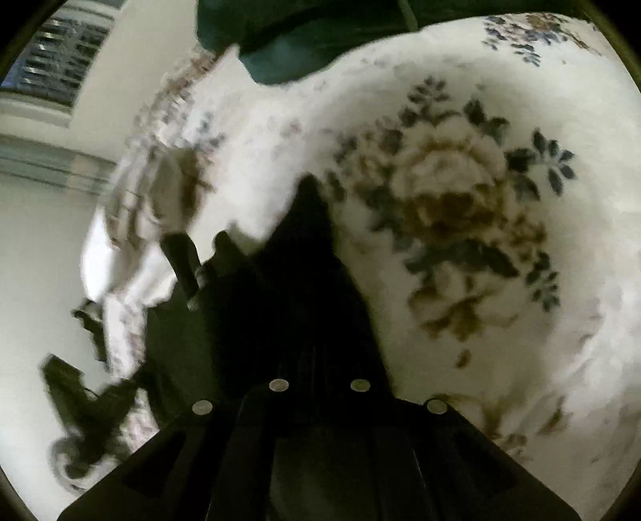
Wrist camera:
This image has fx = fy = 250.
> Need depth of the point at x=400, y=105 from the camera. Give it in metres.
0.182 m.
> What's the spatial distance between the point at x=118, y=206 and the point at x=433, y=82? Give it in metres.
0.399 m.
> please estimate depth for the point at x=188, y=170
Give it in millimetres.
347 mm.
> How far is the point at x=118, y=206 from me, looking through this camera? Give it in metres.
0.254 m.
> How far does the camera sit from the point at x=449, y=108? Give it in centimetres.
15.8 cm.
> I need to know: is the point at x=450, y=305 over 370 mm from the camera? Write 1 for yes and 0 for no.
0
